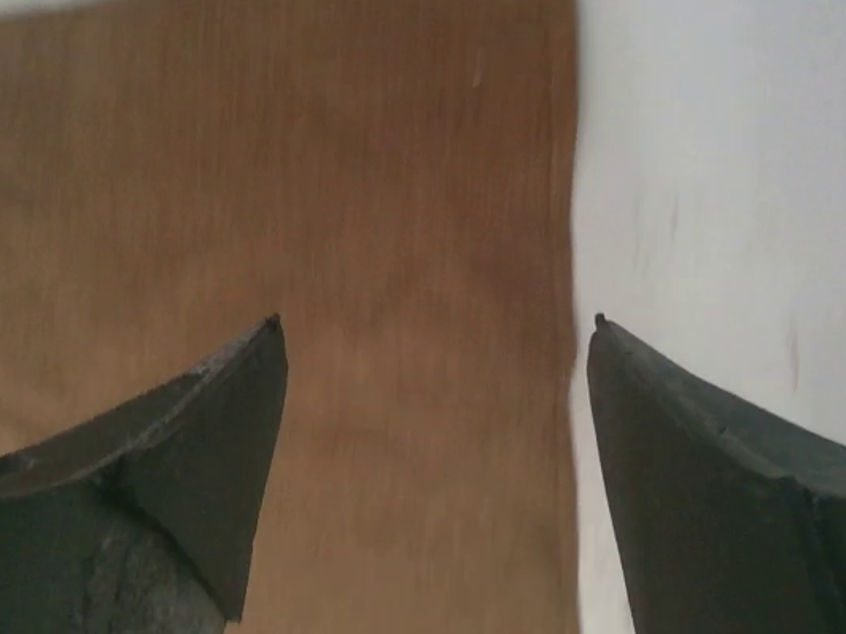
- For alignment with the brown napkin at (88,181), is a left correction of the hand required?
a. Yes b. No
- a.
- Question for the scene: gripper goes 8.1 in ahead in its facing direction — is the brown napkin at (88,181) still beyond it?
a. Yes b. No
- b.
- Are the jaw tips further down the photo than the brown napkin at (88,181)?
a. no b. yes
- b.
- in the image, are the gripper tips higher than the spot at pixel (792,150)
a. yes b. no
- b.
